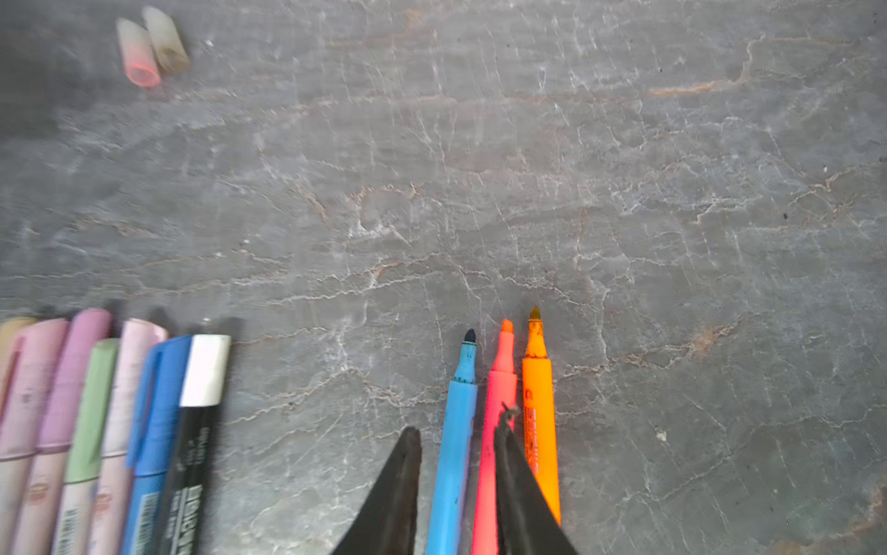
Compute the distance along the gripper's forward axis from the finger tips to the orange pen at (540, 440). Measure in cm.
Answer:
4.0
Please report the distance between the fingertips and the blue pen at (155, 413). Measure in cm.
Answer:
15.0
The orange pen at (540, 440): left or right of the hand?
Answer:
right
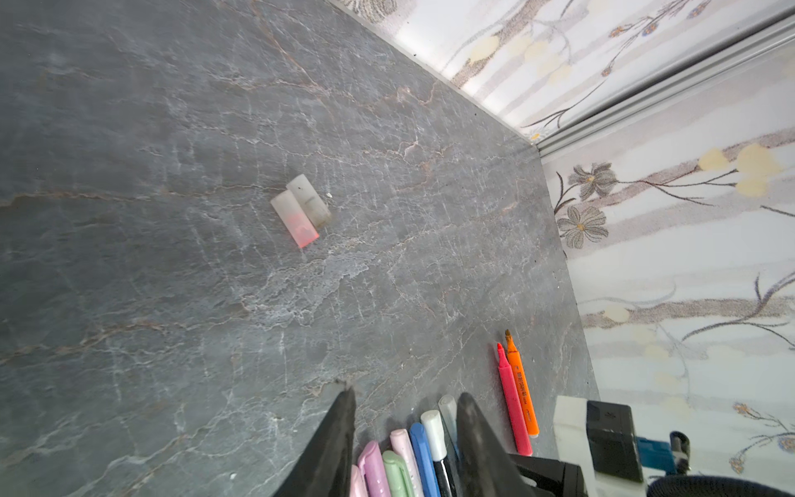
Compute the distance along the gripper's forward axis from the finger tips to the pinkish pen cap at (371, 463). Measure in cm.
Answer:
4.2
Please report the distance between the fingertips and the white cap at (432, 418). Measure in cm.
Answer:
15.4
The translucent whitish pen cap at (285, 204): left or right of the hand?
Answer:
left
